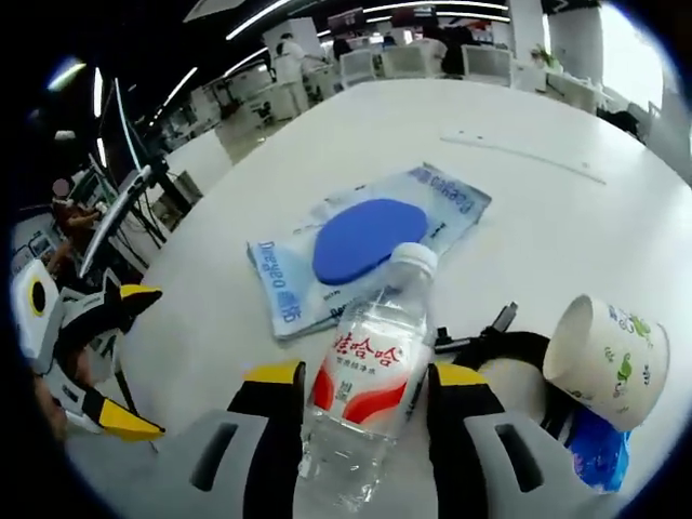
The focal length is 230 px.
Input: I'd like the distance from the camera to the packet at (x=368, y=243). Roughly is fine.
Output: about 194 mm
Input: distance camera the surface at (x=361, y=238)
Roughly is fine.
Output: about 199 mm
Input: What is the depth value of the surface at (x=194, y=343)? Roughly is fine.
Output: about 189 mm
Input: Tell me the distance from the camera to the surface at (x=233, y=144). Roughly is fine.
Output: about 3385 mm
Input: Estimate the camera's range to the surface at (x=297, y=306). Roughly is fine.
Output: about 176 mm
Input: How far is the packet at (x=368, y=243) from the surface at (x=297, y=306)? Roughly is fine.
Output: about 78 mm
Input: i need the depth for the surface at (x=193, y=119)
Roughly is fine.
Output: about 3248 mm
